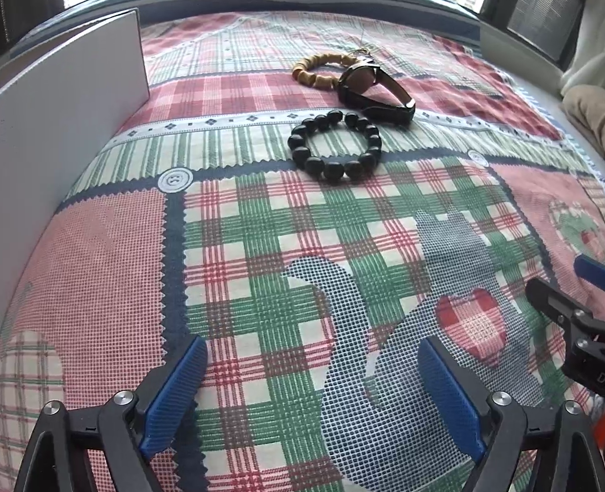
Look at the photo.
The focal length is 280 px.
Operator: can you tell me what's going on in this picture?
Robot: a robot gripper with blue pads is over a patchwork-style cloth with a cat design, where two beaded bracelets and a dark watch are lying.
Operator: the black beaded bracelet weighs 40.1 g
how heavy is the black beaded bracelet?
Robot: 40.1 g
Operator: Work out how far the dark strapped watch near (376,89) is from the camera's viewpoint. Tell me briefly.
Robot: Approximately 262 millimetres.
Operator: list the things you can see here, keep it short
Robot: black beaded bracelet, tan beaded bracelet, dark watch, patterned cloth, white panel, gripper fingers
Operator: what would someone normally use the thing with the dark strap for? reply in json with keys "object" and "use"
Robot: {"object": "watch", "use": "telling the time on your wrist"}
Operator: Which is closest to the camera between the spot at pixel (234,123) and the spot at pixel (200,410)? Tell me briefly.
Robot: Closer: the spot at pixel (200,410)
